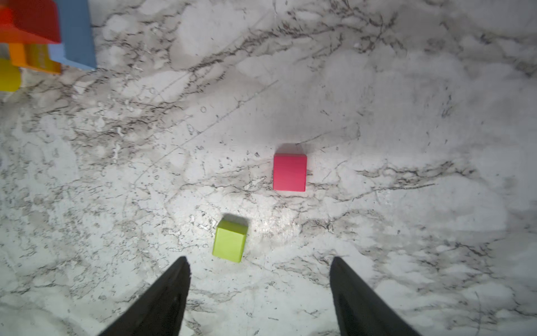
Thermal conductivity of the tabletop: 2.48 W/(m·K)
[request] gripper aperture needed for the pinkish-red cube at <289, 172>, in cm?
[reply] 2.9 cm.
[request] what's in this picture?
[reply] A view down at a grey-and-white marble-patterned surface with a pinkish-red block and a lime-green block on it, some blurry colourful blocks in the top-left corner, and two dark gripper fingers at the bottom edge.
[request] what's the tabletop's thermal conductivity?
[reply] The tabletop's thermal conductivity is 2.48 W/(m·K).
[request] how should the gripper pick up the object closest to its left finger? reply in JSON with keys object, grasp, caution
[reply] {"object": "lime-green block", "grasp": "rotate the wrist to line up with the block's tilt, then close on two opposite sides", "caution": "close gently so it doesn't slide or twist"}
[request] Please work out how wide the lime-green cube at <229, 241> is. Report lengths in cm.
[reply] 3.0 cm.
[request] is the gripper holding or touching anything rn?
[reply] No, the fingers are open with nothing between them.
